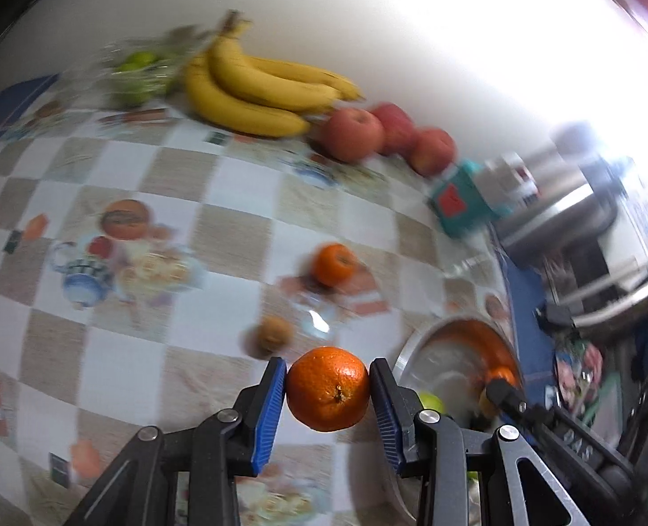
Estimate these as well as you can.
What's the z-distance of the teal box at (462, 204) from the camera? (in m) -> 0.310
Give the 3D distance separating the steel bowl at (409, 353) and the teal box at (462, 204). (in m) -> 0.213
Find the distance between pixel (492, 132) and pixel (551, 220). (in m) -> 0.188
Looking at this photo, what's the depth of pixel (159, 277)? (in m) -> 0.178
